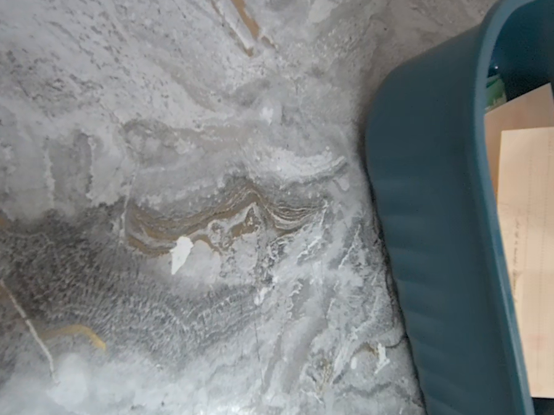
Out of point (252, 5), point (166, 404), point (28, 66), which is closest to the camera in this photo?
point (28, 66)

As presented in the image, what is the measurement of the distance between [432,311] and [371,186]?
0.061 m

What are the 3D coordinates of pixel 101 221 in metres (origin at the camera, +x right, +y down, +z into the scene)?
(-0.056, 0.005, 0.133)

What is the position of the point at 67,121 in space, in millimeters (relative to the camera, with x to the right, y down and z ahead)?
(-64, -24, 128)

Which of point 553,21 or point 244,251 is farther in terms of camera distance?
point 553,21

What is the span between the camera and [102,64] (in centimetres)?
13.4

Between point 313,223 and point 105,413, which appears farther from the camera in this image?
point 313,223

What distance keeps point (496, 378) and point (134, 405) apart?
0.136 metres

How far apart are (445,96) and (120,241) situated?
4.77 inches

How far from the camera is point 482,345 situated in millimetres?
162

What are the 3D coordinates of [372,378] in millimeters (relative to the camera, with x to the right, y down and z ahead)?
(47, 79, 201)

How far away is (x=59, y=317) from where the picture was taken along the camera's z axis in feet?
0.410

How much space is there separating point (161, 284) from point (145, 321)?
1.2 centimetres

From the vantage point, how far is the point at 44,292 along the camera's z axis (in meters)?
0.123

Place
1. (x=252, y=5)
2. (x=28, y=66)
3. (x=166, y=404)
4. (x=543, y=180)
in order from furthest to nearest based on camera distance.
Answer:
(x=543, y=180) > (x=252, y=5) > (x=166, y=404) > (x=28, y=66)

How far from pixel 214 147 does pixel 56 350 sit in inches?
3.18

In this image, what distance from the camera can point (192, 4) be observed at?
0.494ft

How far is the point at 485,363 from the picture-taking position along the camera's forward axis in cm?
16.4

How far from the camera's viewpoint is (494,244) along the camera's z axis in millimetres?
142

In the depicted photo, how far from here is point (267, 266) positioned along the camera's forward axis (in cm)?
16.7

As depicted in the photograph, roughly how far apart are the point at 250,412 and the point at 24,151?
11.8 centimetres

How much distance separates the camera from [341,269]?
190 mm

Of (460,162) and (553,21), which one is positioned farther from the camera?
(553,21)
